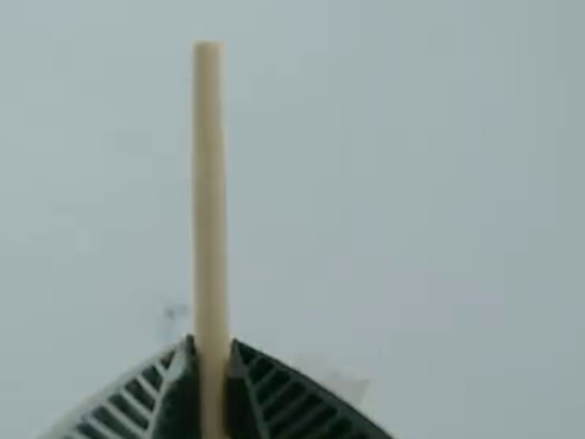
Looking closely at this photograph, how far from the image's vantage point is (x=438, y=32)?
443 mm

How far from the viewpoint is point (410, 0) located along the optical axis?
0.44 meters

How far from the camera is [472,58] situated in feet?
1.47

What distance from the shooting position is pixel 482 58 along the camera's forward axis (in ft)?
1.47

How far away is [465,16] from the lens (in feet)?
1.47

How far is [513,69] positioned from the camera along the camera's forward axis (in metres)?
0.45
